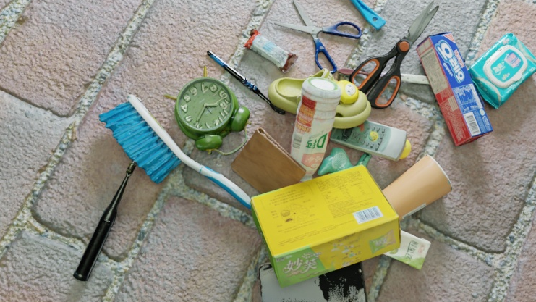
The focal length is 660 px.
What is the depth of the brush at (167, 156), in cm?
115.3
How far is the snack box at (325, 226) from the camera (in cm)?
108.8
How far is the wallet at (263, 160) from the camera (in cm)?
115.4
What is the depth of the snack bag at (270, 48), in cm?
124.6
